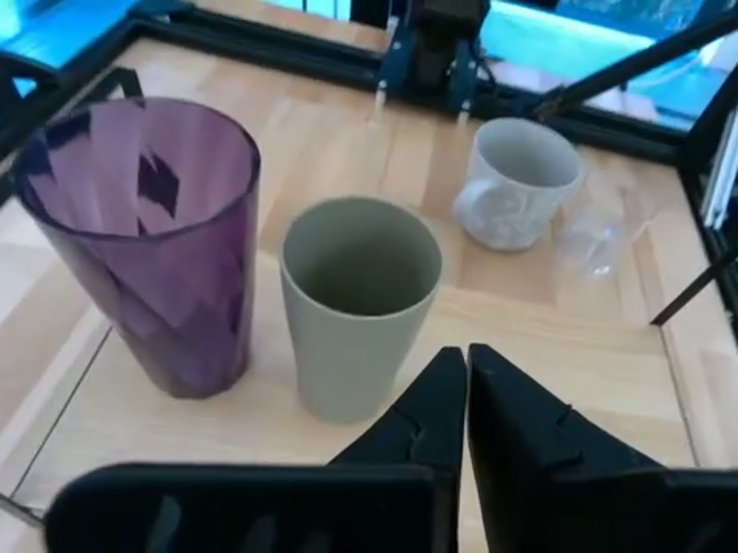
**depth check: the spot at [17, 229] vs the cups at [359, 300], which is farther**
the spot at [17, 229]

**how far away is the spot at [26, 132] from the camera in this shot**
approx. 49.7 centimeters

**Check whether the distance from the camera to the spot at [446, 337] is below 90 centimeters.**
yes

**hey which is further back, the spot at [458, 294] or the spot at [729, 120]**
the spot at [729, 120]

**Camera-to-spot at [697, 272] range?**
approx. 50.3 centimeters

**Depth reading at the spot at [626, 367]?**
approx. 36.3 centimeters

**How far is it from the spot at [697, 272] over to the spot at [17, 229]?**
approx. 64.3 centimeters

**Not the pixel distance, the real one: how far is the spot at [458, 294] from the cups at [359, 300]?**
approx. 13.0 centimeters

